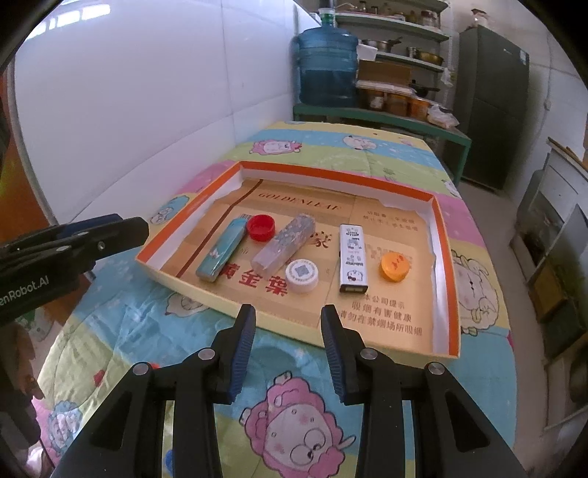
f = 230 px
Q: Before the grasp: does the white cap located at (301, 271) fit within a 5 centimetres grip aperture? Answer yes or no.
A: yes
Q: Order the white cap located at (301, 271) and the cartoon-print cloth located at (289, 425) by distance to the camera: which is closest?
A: cartoon-print cloth
